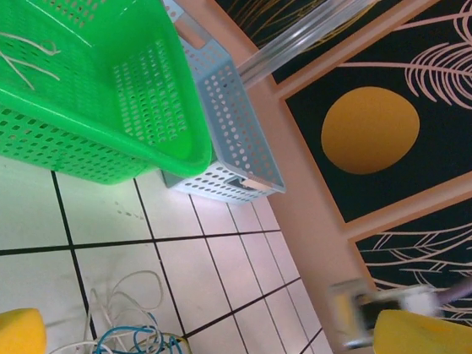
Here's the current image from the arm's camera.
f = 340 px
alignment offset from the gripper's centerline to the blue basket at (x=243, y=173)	45 mm to the right / 72 mm down.
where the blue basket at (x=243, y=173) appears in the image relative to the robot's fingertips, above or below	Above.
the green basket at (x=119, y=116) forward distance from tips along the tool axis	308 mm.
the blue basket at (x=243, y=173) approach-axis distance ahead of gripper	306 mm.
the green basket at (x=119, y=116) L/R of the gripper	Left.
